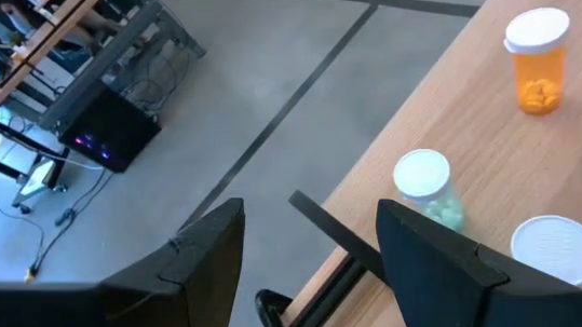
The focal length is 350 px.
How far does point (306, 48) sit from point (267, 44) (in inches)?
14.31

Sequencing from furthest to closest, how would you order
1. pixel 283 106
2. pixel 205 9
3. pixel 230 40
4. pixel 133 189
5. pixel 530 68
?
pixel 205 9 → pixel 230 40 → pixel 133 189 → pixel 283 106 → pixel 530 68

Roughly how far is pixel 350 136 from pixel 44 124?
6.970ft

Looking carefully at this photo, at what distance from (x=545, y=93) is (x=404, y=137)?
0.09m

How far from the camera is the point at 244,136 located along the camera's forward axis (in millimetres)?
1961

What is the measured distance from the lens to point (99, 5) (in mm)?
2551

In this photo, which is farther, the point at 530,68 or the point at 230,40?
the point at 230,40

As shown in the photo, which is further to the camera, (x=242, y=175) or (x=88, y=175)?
(x=88, y=175)

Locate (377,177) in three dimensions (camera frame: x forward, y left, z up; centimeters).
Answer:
(25.0, -6.1, -1.0)

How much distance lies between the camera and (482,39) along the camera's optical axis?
261 millimetres

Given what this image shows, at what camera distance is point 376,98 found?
1586 millimetres

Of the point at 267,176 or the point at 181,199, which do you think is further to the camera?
the point at 181,199

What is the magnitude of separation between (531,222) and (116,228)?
242.5cm

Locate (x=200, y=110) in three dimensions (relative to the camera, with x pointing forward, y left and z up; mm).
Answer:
(2347, 615, 358)

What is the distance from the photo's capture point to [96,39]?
255.7 cm

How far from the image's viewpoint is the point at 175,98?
2615 mm

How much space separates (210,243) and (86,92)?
274.7cm

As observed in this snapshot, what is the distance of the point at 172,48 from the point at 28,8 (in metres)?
1.04

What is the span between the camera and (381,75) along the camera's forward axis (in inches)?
64.41

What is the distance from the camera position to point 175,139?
233.6cm

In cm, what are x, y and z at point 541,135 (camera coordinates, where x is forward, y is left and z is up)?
(20.6, -14.7, 1.7)

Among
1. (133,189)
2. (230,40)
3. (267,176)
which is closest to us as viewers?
(267,176)

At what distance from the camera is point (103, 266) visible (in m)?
2.09
